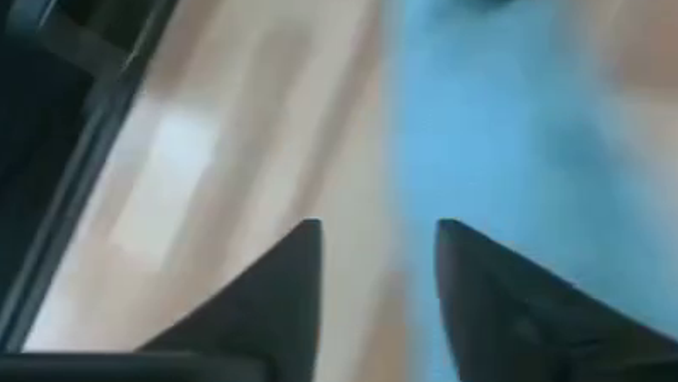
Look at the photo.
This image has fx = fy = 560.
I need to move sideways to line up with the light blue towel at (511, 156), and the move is 4.8cm to the right.
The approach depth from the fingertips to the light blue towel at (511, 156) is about 6.7cm.
